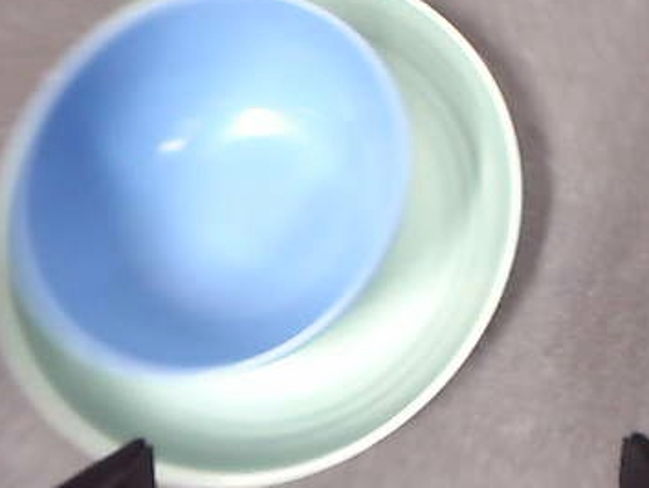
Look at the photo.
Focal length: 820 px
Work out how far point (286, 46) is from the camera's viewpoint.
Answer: Roughly 30.6 cm.
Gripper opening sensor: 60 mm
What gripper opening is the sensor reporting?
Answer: The sensor reports a gripper opening of 60 mm.
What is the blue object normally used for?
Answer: It is normally used for holding food such as soup or cereal.
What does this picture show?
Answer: A shiny blue bowl sits in a larger pale green dish on a greyish-brown surface, with two dark gripper tips at the bottom edge.
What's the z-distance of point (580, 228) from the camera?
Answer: Roughly 29.8 cm.
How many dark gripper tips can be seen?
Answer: Two gripper tips
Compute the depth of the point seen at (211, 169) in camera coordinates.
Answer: Roughly 33.9 cm.
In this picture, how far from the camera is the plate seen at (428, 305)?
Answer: Roughly 29.9 cm.
